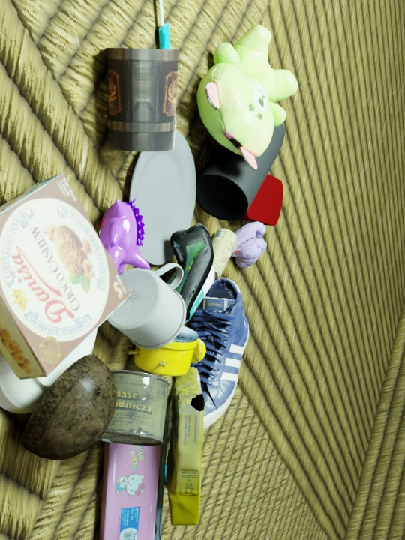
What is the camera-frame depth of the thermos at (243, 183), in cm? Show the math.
Opposite edges: (280, 125), (229, 220)
True span parallel to the image plane ≈ 16.4 cm
Apparent span = √((280 − 229)² + (220 − 125)²) = 108 px
Focal length ≈ 690 px
Depth = focal length × true span / apparent span = 690 × 16.4 / 108 = 104.8 cm
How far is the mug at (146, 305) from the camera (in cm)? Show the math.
Opposite edges: (146, 268), (146, 348)
True span parallel to the image plane ≈ 9.8 cm
Apparent span = 348 − 268 = 80 px
Depth = focal length × true span / apparent span = 690 × 9.8 / 80 = 84.5 cm
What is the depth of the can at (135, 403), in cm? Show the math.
Opposite edges: (141, 371), (131, 444)
True span parallel to the image plane ≈ 8.8 cm
Apparent span = √((141 − 131)² + (444 − 371)²) = 74 px
Depth = focal length × true span / apparent span = 690 × 8.8 / 74 = 82.1 cm
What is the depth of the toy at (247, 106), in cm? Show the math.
Opposite edges: (271, 32), (212, 137)
True span parallel to the image plane ≈ 17.1 cm
Apparent span = √((271 − 212)² + (137 − 32)²) = 120 px
Depth = focal length × true span / apparent span = 690 × 17.1 / 120 = 98.3 cm
